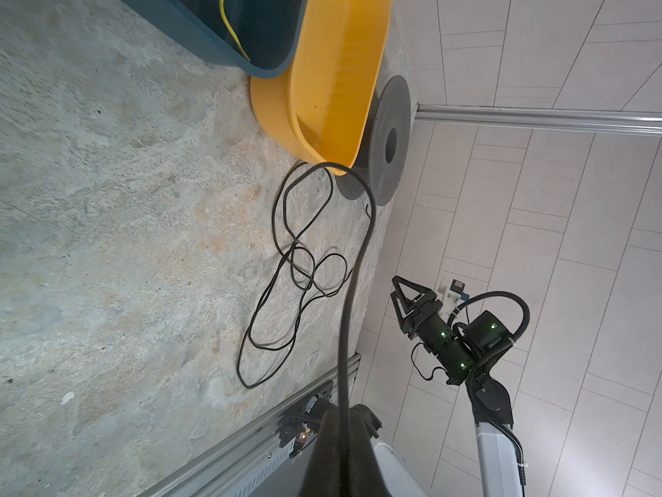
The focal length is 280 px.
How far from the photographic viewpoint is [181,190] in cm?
25.5

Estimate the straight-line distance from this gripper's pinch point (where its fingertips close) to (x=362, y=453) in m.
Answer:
0.027

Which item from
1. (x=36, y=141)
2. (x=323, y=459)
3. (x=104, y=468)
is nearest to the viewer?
(x=323, y=459)

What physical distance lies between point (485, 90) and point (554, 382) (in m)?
0.714

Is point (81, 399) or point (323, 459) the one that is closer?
point (323, 459)

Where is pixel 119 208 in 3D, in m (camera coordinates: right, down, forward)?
(-0.160, -0.028, 0.215)

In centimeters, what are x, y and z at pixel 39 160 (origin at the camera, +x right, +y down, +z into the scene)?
(-17.6, -5.0, 17.4)

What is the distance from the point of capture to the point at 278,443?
50.7 centimetres

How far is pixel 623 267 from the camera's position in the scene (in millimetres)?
640

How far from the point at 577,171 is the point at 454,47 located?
1.395 feet

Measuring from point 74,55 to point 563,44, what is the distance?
74.1 cm

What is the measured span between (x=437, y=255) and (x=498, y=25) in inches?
19.76

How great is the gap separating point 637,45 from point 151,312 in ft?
2.750

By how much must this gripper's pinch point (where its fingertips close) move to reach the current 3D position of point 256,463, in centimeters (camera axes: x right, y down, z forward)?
(-12.6, 28.5, 36.3)

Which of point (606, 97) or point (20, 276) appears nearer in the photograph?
point (20, 276)

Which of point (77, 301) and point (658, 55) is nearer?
point (77, 301)

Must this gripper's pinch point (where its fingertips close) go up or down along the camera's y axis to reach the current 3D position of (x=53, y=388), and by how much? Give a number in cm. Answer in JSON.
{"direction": "down", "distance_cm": 3.8}

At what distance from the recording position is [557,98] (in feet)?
2.197

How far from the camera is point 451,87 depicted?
744 millimetres

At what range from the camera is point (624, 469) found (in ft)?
1.974

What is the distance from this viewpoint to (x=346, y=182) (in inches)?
20.81

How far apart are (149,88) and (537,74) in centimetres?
75.3

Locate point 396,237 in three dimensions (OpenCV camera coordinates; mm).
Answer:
(207, -27, 881)

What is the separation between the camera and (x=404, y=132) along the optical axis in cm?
54.6

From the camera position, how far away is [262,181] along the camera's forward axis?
0.338 metres

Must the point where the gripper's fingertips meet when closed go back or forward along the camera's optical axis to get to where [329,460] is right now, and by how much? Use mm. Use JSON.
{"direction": "back", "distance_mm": 27}

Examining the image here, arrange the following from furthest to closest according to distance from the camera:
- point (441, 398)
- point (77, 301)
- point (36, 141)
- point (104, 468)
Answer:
point (441, 398) → point (104, 468) → point (77, 301) → point (36, 141)
